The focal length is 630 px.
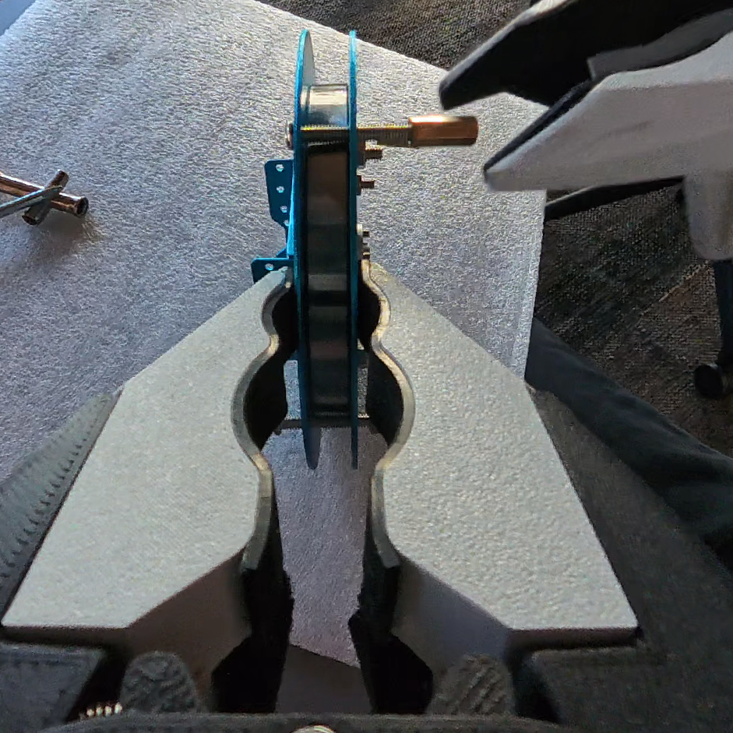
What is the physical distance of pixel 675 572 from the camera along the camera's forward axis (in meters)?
0.073

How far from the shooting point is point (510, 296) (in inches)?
10.30

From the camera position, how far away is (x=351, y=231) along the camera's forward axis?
0.404 feet

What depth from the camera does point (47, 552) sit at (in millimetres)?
71

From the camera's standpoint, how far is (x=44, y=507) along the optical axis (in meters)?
0.076

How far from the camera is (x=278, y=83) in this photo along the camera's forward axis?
0.307 meters

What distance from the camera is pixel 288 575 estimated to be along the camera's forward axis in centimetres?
20.1

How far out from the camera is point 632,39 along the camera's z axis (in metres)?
0.145
